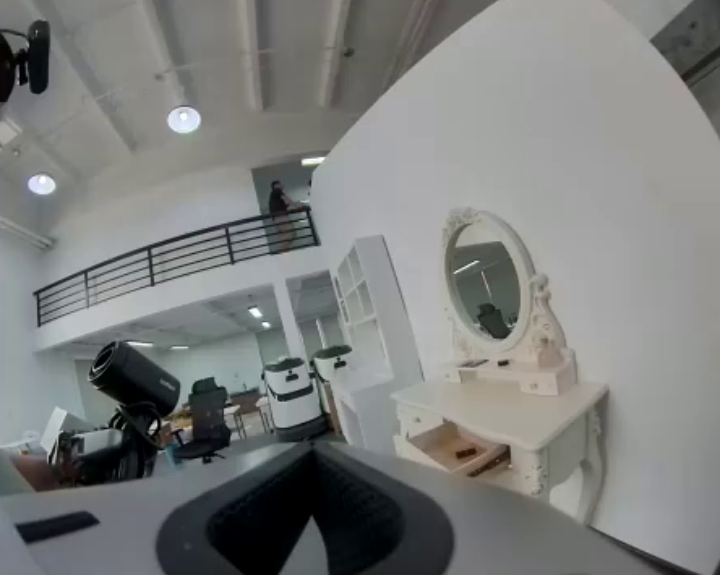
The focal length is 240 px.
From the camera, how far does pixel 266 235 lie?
13.020 ft

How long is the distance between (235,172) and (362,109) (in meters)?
3.183

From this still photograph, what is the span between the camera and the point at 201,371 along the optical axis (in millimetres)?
5036

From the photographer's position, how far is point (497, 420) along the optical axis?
0.742 m

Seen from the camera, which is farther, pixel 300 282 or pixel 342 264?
pixel 300 282

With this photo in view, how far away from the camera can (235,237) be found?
3.829 meters

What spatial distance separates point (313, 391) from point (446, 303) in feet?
7.333

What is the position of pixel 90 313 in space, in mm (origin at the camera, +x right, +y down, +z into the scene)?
(-4790, 277, 2769)

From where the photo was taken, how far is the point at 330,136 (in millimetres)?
4743

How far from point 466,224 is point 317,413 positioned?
2.709 meters

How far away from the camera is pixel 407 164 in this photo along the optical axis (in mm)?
1553

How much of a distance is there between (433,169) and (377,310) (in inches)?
41.73

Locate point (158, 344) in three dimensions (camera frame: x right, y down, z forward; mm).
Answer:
(-4768, 1238, 4472)

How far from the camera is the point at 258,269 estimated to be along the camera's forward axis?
12.219ft

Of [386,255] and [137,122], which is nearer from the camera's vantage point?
[386,255]

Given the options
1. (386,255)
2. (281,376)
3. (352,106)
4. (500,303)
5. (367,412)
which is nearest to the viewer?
(500,303)

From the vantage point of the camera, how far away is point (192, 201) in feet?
12.387
